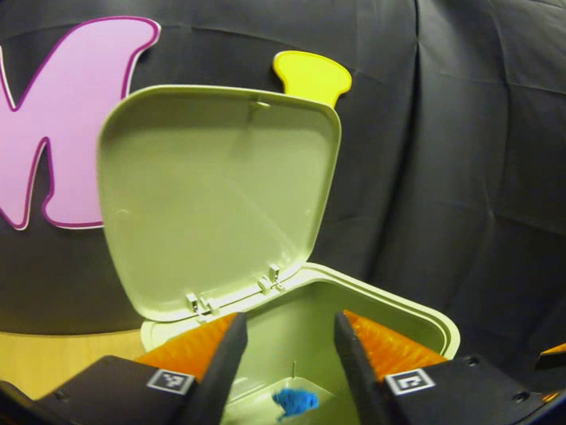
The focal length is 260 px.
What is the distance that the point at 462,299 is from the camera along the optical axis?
1.525 feet

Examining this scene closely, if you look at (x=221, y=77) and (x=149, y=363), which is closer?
(x=149, y=363)

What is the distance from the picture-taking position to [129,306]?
352 mm

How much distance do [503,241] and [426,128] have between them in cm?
32.6

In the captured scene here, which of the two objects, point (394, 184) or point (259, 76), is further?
point (394, 184)

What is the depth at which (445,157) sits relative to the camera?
447 millimetres

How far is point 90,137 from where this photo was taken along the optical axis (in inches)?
8.91

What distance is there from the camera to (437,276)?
1.601ft

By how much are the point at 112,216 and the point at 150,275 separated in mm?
60

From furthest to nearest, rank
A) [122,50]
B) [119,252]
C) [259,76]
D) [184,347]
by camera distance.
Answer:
[259,76], [122,50], [119,252], [184,347]

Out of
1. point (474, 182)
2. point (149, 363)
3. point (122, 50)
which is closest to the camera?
point (149, 363)

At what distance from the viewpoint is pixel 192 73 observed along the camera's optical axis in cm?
24.7

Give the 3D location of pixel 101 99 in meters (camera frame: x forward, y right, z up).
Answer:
(0.214, -0.213, 0.146)

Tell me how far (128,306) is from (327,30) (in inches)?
23.61

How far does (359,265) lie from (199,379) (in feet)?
1.852

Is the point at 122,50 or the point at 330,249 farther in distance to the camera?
the point at 330,249

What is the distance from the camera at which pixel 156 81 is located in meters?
0.234

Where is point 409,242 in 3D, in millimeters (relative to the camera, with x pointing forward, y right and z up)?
(541, 295, -82)

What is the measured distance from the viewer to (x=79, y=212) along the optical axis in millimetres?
249

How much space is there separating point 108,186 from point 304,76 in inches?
11.84

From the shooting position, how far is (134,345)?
0.369m

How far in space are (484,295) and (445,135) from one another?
434 mm

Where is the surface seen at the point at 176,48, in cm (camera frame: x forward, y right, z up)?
(22.3, -12.9, 21.8)
